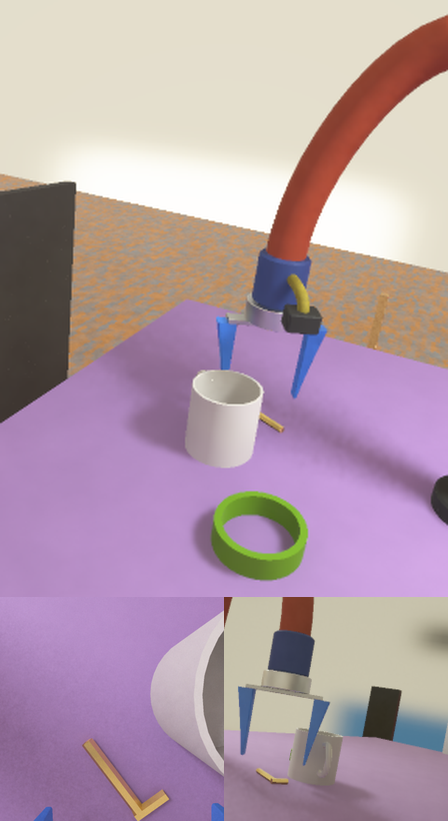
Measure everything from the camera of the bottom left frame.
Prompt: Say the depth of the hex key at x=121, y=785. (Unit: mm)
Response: About 157 millimeters.

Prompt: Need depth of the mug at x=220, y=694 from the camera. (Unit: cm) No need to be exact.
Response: The camera is 16 centimeters from the mug at x=220, y=694.

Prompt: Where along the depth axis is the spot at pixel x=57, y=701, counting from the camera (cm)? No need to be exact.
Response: The camera is 16 centimeters from the spot at pixel x=57, y=701.

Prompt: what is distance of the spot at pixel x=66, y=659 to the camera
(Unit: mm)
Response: Somewhere near 158 millimeters.

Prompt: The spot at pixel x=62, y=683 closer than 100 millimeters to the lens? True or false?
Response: false

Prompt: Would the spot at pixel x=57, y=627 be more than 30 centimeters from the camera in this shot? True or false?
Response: false

